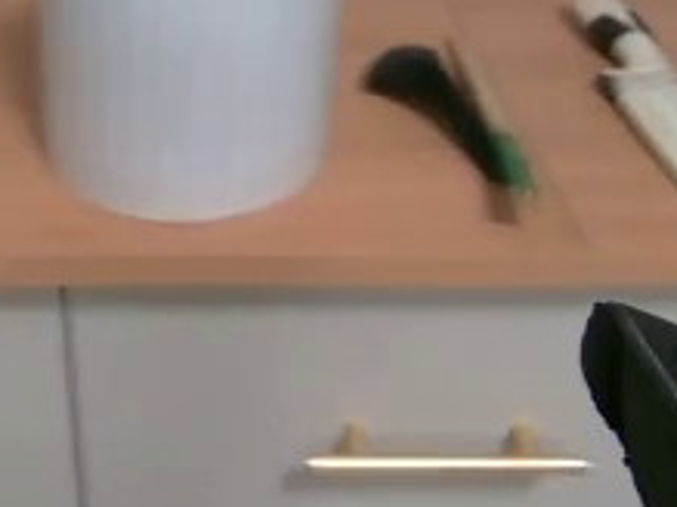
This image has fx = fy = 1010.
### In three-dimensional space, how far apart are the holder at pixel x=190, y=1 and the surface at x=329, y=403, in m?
0.225 metres

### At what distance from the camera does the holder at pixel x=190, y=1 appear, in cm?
41.9 centimetres, roughly.

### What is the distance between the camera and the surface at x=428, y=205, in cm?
The depth is 51.1 centimetres.

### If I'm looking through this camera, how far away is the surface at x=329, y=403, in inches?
Looks like 21.2 inches.

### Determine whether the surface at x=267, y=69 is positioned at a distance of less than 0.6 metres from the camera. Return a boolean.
True

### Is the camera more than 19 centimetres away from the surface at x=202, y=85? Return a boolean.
True

